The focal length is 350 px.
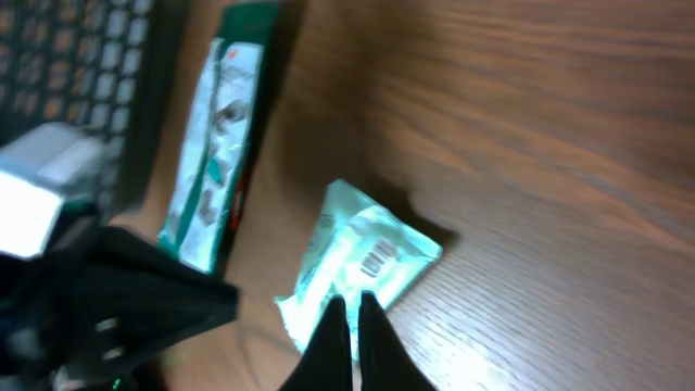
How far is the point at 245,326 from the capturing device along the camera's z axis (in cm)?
33.9

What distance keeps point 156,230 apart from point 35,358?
0.340 meters

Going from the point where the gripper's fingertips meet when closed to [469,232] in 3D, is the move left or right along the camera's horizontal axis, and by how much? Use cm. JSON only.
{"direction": "right", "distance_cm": 7.4}

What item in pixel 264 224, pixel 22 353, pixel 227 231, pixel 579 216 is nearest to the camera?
pixel 22 353

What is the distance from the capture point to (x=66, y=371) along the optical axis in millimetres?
169

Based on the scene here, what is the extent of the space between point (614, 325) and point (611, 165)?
7.5 centimetres

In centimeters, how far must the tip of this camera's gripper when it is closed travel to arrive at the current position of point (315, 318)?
14.4

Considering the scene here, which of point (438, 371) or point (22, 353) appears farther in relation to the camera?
point (438, 371)

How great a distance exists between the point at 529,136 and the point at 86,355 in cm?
25.2

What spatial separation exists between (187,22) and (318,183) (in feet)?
1.039

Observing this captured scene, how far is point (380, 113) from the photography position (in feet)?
0.826

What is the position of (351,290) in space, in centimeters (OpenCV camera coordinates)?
(0.4, 6.0, 21.8)

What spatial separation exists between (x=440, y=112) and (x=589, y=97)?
7.8 centimetres

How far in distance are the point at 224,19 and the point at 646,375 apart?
1.382ft

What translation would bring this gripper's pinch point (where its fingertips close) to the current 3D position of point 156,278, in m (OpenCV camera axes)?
(-0.098, 0.009, 0.089)

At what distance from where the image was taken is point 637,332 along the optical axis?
0.158 metres

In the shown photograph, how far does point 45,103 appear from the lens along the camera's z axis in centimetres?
36.9

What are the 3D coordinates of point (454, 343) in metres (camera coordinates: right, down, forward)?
(0.066, 0.090, 0.211)

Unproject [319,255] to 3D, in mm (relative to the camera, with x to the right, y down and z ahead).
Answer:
(-16, 40, 229)

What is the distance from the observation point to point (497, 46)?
202 mm

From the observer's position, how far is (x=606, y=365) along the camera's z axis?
0.164m

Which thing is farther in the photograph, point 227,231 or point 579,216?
point 227,231

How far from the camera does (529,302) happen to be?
186 millimetres

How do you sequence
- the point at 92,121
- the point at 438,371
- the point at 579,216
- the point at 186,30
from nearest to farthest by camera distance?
the point at 579,216
the point at 438,371
the point at 92,121
the point at 186,30

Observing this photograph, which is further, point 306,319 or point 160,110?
point 160,110

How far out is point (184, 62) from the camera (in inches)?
17.44

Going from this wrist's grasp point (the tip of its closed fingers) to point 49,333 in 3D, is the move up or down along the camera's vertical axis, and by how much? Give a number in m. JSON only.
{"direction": "down", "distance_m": 0.025}
